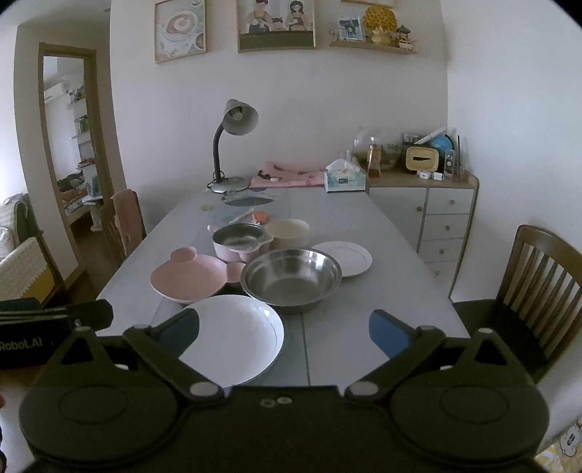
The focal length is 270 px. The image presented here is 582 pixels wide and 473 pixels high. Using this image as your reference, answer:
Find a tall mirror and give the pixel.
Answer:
(69, 145)

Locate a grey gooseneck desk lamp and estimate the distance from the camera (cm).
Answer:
[240, 120], 96.6 cm

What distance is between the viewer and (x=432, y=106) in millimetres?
1181

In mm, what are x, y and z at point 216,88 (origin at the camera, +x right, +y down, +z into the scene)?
(-351, -790, 1144)

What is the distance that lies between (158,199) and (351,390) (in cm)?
157.6

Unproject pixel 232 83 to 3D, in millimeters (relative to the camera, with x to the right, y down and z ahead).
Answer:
(-269, -808, 1136)

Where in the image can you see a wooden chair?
(538, 276)

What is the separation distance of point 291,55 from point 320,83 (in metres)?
0.205

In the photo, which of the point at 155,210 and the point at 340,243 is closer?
the point at 340,243

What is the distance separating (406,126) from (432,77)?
13.68 inches

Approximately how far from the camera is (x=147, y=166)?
131.4cm

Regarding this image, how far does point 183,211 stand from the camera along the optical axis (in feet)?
3.224

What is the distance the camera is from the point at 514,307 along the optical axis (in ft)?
2.580

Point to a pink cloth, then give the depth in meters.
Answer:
(287, 178), 1.254 meters

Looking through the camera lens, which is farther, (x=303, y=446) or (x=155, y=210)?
(x=155, y=210)

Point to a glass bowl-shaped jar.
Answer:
[391,150]

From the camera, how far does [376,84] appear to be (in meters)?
1.143

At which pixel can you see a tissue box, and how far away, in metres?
[344, 178], 1.028 metres

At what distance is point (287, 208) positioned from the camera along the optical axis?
931 mm

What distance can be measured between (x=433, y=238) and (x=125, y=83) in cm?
180.9

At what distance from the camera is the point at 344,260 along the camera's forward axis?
0.624 meters

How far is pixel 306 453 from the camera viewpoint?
0.038m
